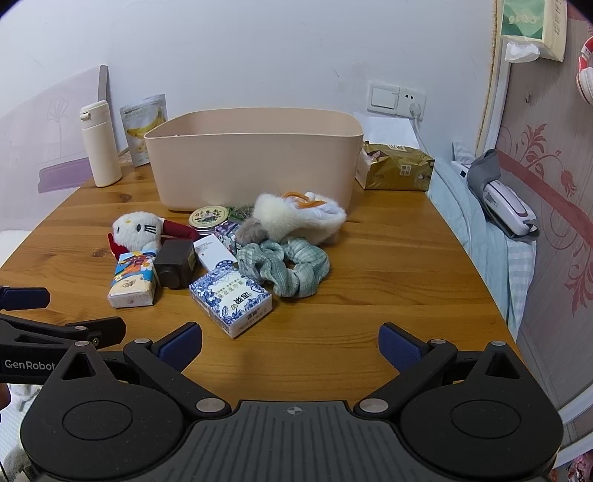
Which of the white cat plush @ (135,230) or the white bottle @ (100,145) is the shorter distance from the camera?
the white cat plush
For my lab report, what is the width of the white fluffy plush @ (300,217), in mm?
48 millimeters
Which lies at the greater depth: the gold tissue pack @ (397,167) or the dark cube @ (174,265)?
the gold tissue pack
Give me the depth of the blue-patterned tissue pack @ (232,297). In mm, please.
225 millimeters
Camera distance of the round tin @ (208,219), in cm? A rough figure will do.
32 centimeters
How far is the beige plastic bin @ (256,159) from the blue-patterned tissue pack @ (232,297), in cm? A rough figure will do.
17 centimeters
